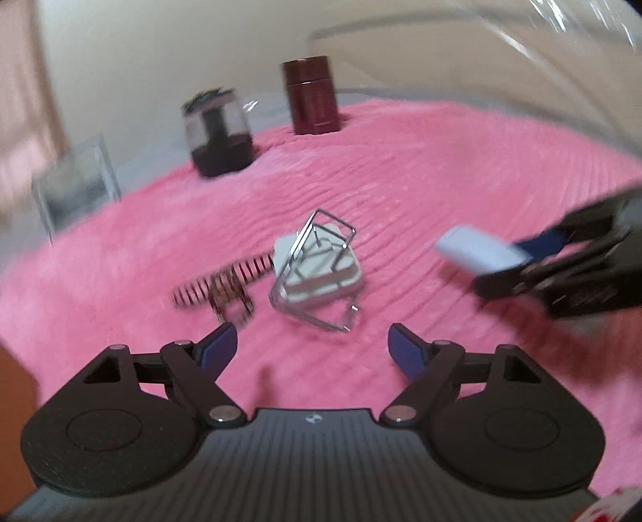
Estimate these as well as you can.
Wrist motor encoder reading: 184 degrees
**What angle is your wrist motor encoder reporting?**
184 degrees.

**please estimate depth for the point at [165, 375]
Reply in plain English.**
Depth: 0.082m.

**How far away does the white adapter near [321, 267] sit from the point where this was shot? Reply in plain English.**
Roughly 0.207m.

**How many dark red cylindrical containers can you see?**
Just one.

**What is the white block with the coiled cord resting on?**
It is resting on a pink blanket.

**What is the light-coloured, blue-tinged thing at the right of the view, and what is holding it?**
It is a pale, rounded block-like object held by another black gripper.

